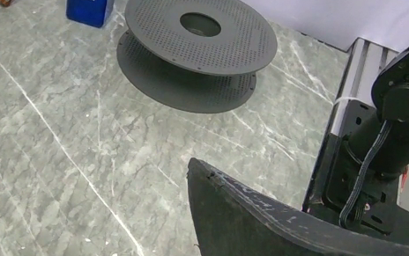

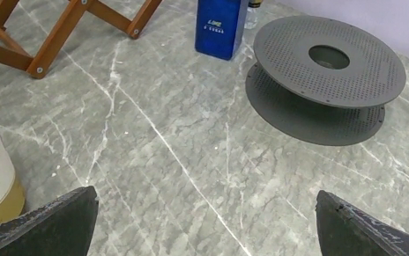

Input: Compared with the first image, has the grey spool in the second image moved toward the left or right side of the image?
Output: right
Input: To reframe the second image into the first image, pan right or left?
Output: right
